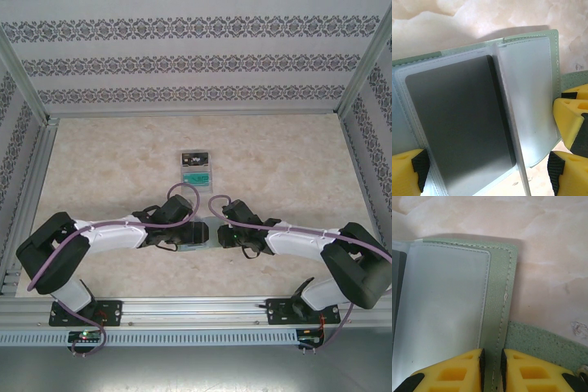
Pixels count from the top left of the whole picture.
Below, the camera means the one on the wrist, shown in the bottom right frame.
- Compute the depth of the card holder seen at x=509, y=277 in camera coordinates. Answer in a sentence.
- The z-distance from the camera to the card holder seen at x=509, y=277 is 8.9 cm.
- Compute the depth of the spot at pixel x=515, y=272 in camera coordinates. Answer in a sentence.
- The z-distance from the camera to the spot at pixel x=515, y=272 is 9.3 cm.
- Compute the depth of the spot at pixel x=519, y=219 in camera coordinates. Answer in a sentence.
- The z-distance from the camera to the spot at pixel x=519, y=219 is 9.3 cm.
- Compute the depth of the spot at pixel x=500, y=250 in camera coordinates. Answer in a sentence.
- The z-distance from the camera to the spot at pixel x=500, y=250 is 9.1 cm.
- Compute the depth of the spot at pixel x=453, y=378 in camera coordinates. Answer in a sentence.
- The z-distance from the camera to the spot at pixel x=453, y=378 is 7.0 cm.
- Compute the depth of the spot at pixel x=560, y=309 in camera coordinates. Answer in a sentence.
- The z-distance from the camera to the spot at pixel x=560, y=309 is 8.5 cm.
